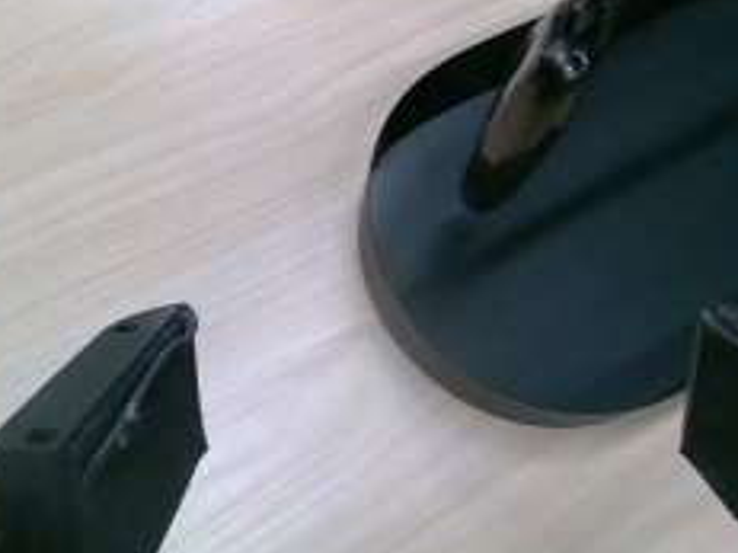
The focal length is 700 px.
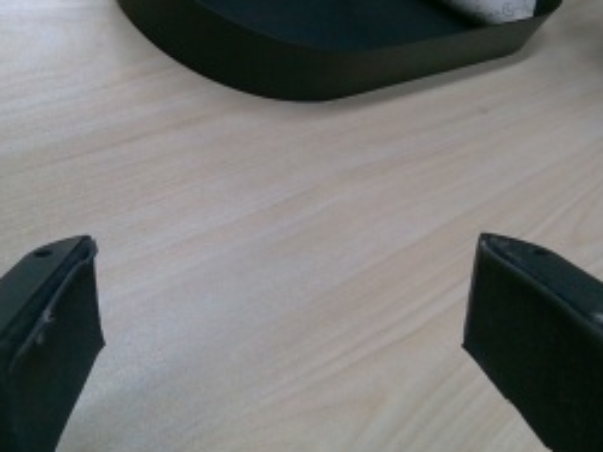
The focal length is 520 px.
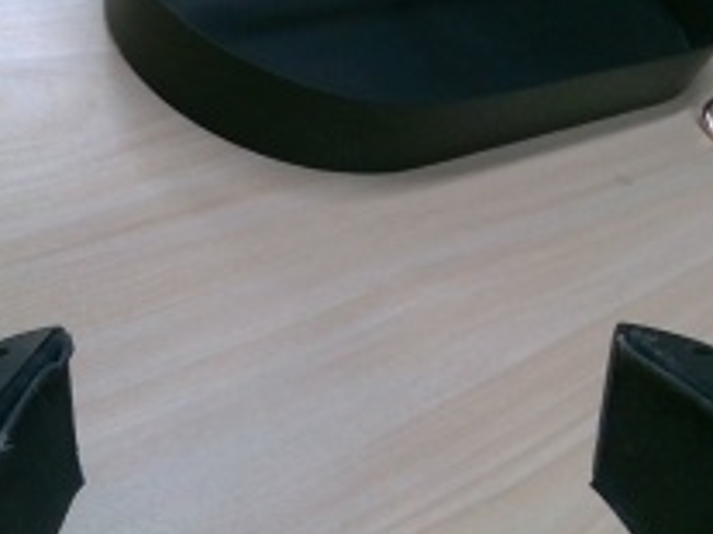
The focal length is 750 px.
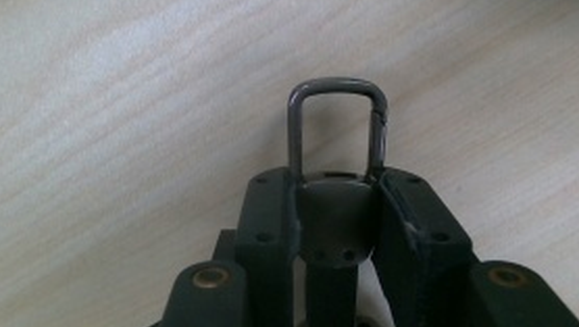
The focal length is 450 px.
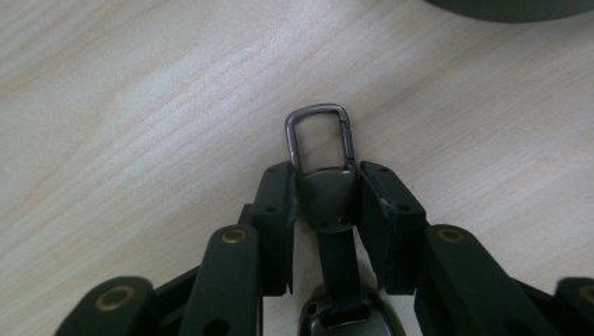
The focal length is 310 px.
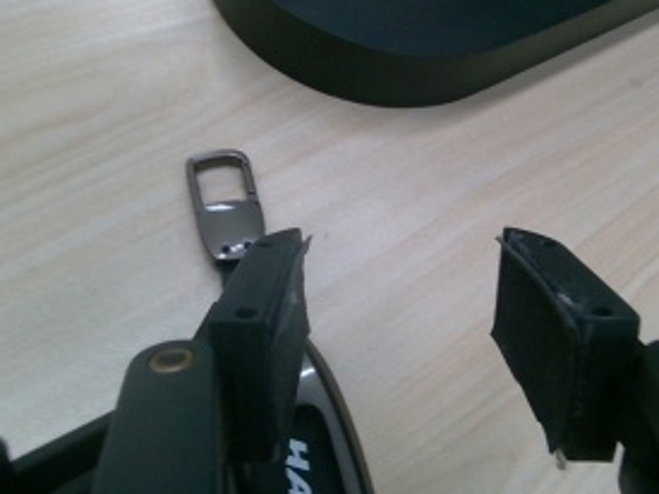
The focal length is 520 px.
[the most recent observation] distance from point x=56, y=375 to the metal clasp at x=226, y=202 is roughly seven centimetres
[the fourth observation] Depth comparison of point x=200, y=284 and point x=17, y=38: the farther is point x=17, y=38.
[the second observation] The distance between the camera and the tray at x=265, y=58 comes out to twenty-one centimetres.
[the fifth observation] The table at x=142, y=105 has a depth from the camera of ten centimetres.
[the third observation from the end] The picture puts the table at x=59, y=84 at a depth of eleven centimetres.
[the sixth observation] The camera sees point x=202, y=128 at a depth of nineteen centimetres.
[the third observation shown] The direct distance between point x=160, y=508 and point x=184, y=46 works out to fourteen centimetres.
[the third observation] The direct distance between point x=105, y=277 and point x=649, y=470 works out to fourteen centimetres.
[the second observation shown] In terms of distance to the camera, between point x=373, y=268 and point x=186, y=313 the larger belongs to point x=373, y=268.
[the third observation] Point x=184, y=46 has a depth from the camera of twenty-two centimetres.
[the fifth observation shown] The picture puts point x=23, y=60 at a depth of ten centimetres.
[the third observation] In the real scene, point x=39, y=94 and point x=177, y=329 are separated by nine centimetres, point to point.
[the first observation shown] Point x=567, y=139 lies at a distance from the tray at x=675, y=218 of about six centimetres.
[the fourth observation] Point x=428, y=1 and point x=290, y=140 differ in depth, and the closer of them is point x=290, y=140.
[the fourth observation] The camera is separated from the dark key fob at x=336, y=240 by nine centimetres.
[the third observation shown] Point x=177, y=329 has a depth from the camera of nineteen centimetres.
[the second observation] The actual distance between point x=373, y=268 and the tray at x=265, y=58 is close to nine centimetres.
